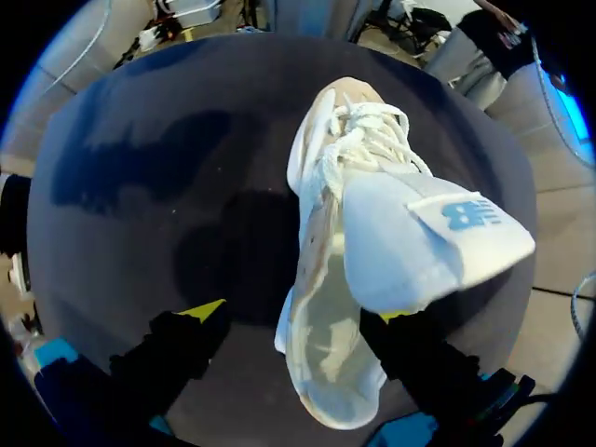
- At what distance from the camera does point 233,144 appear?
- Its depth is about 0.185 m.
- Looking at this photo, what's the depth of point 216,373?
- Point 216,373 sits about 0.180 m away.
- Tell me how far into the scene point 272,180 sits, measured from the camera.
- About 0.188 m.
